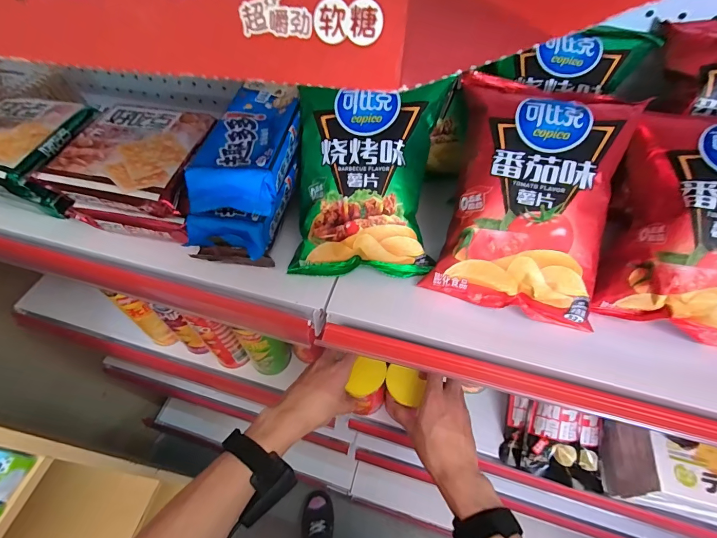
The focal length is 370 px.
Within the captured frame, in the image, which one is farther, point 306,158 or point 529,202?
point 306,158

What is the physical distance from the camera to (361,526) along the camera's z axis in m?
1.119

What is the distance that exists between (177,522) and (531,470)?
1.476 ft

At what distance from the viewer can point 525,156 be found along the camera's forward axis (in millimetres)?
285

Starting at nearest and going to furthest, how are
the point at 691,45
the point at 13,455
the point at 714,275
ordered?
the point at 714,275 < the point at 691,45 < the point at 13,455

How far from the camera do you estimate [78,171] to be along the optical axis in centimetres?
32.7

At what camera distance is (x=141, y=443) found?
1.249 m

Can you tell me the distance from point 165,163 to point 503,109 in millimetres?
298

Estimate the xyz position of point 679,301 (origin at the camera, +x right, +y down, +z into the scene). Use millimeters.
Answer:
(241, 24, 280)

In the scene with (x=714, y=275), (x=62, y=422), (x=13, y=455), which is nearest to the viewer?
(x=714, y=275)

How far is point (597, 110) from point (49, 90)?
24.84 inches

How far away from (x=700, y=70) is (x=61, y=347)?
131.8 cm

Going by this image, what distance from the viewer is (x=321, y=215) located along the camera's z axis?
1.076ft

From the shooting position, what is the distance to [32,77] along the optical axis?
1.564ft

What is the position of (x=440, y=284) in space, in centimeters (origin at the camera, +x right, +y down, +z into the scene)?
(7.2, 1.4, 32.3)

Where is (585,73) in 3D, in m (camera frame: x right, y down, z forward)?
(0.194, -0.167, 0.315)

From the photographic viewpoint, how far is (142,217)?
0.340 m

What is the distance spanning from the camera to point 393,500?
3.653 ft

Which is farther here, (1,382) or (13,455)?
(1,382)

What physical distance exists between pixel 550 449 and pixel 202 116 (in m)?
0.606

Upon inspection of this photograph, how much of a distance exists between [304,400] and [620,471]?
43.1 centimetres

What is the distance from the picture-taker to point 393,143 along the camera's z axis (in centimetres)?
29.7

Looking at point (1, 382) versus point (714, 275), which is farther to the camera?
point (1, 382)
